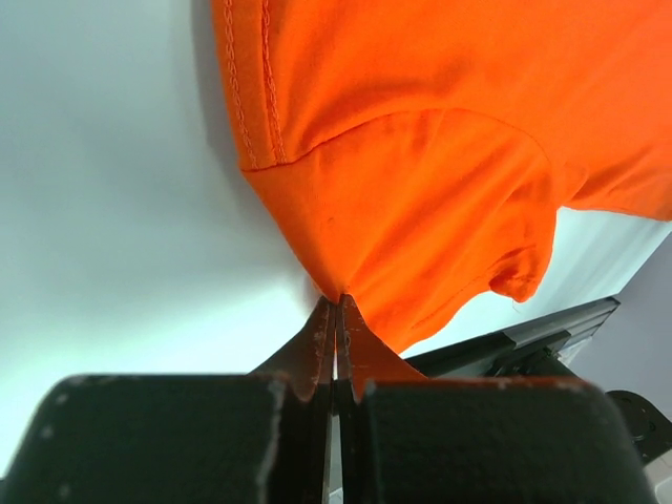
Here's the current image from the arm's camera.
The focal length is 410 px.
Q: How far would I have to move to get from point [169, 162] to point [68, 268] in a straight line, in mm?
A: 38
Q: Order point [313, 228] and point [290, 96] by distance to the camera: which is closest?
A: point [290, 96]
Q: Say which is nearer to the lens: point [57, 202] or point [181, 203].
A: point [57, 202]
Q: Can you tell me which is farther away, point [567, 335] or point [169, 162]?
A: point [567, 335]
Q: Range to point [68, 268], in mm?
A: 105
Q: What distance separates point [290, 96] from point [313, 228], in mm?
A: 45
